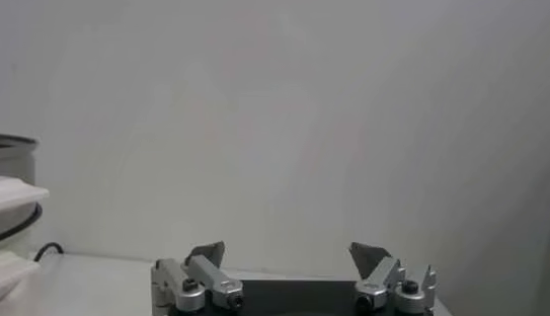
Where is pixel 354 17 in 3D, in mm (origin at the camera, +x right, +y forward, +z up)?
(126, 537, 223)

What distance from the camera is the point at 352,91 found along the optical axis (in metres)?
0.55

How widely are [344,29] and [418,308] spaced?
48.3 centimetres

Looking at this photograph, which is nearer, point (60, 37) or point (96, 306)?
point (96, 306)

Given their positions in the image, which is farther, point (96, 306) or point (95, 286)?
point (95, 286)

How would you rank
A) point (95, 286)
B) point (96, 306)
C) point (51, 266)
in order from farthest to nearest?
point (51, 266), point (95, 286), point (96, 306)

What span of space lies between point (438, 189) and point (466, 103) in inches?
5.83

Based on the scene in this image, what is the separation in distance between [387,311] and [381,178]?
0.44 m

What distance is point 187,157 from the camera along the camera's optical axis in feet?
1.86

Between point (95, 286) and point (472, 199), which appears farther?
point (472, 199)

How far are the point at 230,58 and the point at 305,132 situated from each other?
173mm

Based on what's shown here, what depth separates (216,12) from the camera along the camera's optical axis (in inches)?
21.47

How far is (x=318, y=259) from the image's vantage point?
0.58 metres

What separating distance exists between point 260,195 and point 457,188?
0.34 m

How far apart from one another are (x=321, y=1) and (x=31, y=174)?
0.46 meters

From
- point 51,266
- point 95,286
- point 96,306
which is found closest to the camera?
point 96,306

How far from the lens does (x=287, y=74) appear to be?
1.801 ft

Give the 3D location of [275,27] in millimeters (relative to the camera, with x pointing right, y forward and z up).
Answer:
(0, 543, 210)

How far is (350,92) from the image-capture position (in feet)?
1.80

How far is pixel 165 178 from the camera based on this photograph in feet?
1.87

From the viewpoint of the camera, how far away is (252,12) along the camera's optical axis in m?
0.54

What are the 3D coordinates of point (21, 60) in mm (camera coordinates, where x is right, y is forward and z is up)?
(-432, 565, 166)

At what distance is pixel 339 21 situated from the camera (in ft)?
1.77
